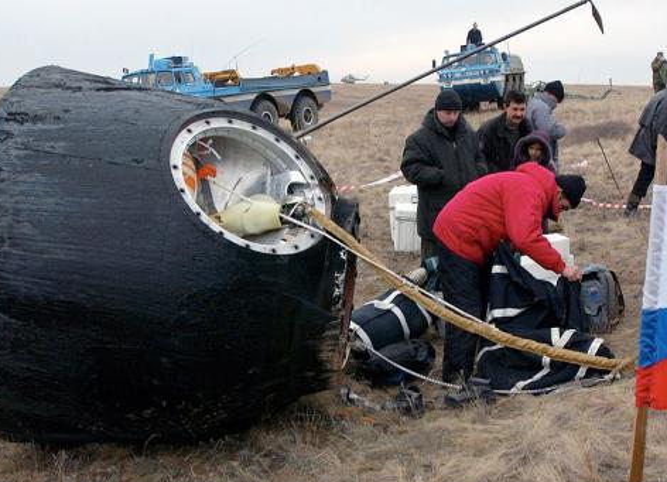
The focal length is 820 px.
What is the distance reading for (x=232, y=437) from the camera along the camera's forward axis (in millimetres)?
4240

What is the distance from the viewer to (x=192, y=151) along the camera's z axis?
4020mm

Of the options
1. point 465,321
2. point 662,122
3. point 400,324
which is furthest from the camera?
point 662,122

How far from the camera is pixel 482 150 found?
6.42m

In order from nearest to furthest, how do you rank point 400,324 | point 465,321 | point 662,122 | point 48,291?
point 48,291 → point 465,321 → point 400,324 → point 662,122

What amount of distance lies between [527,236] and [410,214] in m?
3.28

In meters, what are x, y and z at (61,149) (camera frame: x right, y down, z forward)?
(-1.17, -0.39, 3.64)

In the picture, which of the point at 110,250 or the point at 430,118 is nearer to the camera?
the point at 110,250

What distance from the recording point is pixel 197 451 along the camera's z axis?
4.16 m

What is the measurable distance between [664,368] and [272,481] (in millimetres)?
2249

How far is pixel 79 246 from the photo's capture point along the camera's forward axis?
3.43m

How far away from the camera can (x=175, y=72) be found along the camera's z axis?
17423mm

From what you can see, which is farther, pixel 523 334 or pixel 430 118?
pixel 430 118

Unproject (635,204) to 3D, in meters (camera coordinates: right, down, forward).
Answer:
(3.25, -0.40, 8.63)

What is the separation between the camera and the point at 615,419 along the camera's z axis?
3751 mm

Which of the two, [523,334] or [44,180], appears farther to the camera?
[523,334]

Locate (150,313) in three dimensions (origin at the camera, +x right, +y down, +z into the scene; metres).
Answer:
(-0.75, 0.30, 3.44)

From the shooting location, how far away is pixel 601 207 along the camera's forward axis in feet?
30.8

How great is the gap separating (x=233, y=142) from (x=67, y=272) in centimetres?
111

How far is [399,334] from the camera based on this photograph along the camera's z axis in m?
5.14

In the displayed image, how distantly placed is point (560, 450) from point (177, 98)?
247 centimetres

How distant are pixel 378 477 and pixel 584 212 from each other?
6.19 metres

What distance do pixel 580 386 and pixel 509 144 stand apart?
8.44 ft
